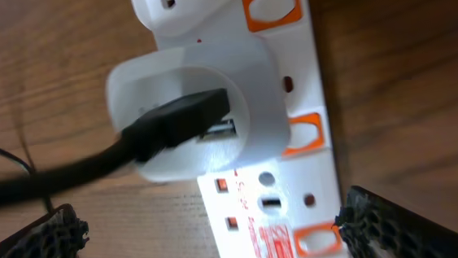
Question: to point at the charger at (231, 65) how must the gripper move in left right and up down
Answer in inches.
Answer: 0.4 right and 2.1 up

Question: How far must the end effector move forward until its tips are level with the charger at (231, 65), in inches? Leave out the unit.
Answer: 0.4

